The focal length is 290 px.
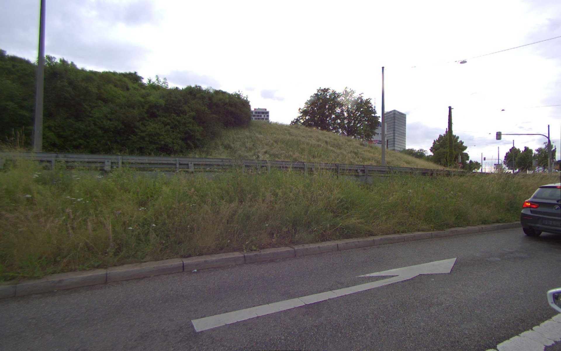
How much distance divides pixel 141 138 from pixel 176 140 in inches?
103

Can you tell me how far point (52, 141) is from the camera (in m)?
20.1

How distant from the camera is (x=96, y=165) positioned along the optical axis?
7.07 metres

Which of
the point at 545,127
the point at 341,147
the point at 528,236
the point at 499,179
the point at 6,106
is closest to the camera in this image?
the point at 528,236

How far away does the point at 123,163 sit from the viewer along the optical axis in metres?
6.58

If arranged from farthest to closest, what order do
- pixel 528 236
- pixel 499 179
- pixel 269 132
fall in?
pixel 269 132, pixel 499 179, pixel 528 236

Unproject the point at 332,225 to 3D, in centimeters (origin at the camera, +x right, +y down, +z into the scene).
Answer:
(112, 104, 650)

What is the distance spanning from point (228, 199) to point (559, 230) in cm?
761

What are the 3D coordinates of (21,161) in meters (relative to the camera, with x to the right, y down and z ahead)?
(-5.53, -0.33, 6.09)

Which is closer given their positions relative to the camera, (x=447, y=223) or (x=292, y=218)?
(x=292, y=218)

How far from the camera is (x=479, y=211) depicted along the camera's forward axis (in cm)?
901

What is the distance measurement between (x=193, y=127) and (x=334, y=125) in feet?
103

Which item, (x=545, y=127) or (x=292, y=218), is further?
(x=545, y=127)

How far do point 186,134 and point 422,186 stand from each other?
2009 centimetres

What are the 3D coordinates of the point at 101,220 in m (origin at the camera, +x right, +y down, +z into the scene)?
(-3.07, 0.70, 4.88)

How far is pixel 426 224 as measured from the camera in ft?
24.7

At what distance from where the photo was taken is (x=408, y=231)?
7.01 meters

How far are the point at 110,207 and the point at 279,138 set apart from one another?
26327mm

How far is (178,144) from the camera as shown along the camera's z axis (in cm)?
2310

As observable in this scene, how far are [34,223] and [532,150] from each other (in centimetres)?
9689

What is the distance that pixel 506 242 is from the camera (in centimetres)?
661

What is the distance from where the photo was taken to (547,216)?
22.4ft

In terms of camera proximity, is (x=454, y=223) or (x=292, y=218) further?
(x=454, y=223)
